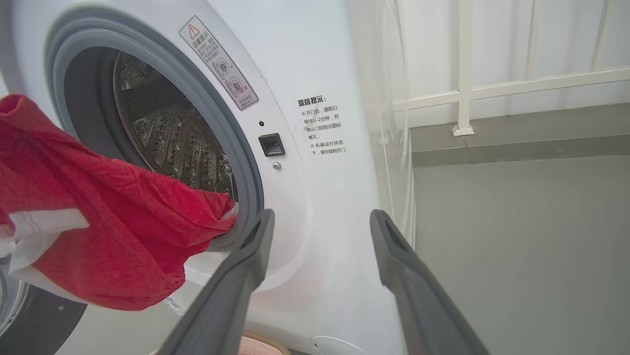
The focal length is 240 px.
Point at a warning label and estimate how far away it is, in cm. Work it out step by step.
Location: (219, 64)
Opposite edges: (187, 23), (251, 104)
Size in the image = √((251 - 187)² + (104 - 23)²) = 103 px
True size ≈ 8.4 cm
Distance = focal length × true size / size in the image = 240 × 8.4 / 103 = 19.6 cm
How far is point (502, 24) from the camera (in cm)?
72.4
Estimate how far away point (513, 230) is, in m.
0.620
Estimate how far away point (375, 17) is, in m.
0.194
